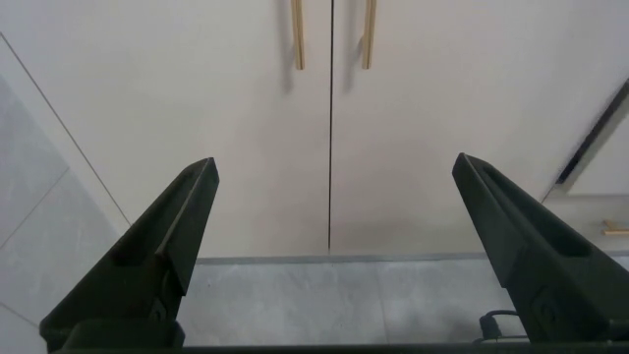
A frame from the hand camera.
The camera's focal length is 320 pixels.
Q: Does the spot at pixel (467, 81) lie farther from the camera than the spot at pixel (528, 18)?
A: Yes.
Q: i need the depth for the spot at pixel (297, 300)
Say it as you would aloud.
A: Seventy-five centimetres.
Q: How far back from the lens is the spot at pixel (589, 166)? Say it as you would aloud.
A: Fifty-two centimetres.
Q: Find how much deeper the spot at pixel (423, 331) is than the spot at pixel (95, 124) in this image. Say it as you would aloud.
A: Twenty-four centimetres.
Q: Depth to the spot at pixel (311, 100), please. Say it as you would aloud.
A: Forty-three centimetres.
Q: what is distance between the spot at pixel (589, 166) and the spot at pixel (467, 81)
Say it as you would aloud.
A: Thirty centimetres.
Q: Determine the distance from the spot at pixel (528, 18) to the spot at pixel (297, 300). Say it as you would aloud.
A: Sixty-seven centimetres.
